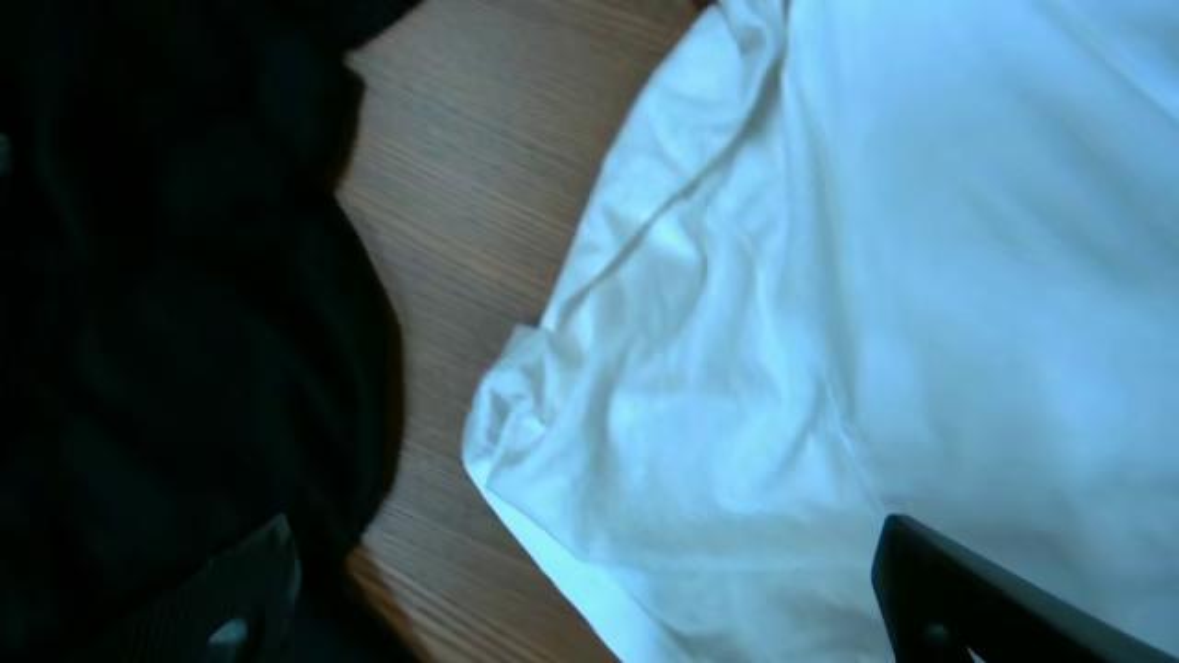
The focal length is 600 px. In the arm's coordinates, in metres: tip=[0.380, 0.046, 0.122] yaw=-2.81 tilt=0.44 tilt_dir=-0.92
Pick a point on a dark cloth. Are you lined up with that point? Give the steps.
Dark cloth: at (203, 348)
Going straight down, the gripper lands at: (638, 407)
Offset right in the picture ≈ -0.169 m
Offset up in the picture ≈ 0.019 m
Picture right, in the arm's axes = (cos(yaw), sin(yaw)) = (cos(-2.81), sin(-2.81)) = (-0.946, -0.326)
Picture up, in the arm's axes = (-sin(yaw), cos(yaw)) = (0.326, -0.946)
Move = offset right · picture right + offset up · picture up = -0.169 · (-0.946, -0.326) + 0.019 · (0.326, -0.946) = (0.166, 0.037) m
Goal = tip + move = (0.380, 0.046) + (0.166, 0.037) = (0.546, 0.083) m
Length of the move = √(0.166² + 0.037²) = 0.170 m
Lined up (within 0.02 m)? 0.170 ≥ 0.02, so no
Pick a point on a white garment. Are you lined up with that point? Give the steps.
White garment: at (857, 334)
Going straight down, the gripper lands at: (638, 407)
Offset right in the picture ≈ 0.080 m
Offset up in the picture ≈ 0.030 m
Picture right, in the arm's axes = (cos(yaw), sin(yaw)) = (cos(-2.81), sin(-2.81)) = (-0.946, -0.326)
Picture up, in the arm's axes = (-sin(yaw), cos(yaw)) = (0.326, -0.946)
Move = offset right · picture right + offset up · picture up = 0.080 · (-0.946, -0.326) + 0.030 · (0.326, -0.946) = (-0.066, -0.054) m
Goal = tip + move = (0.380, 0.046) + (-0.066, -0.054) = (0.314, -0.008) m
Length of the move = √((-0.066)² + (-0.054)²) = 0.085 m
Lined up (within 0.02 m)? 0.085 ≥ 0.02, so no
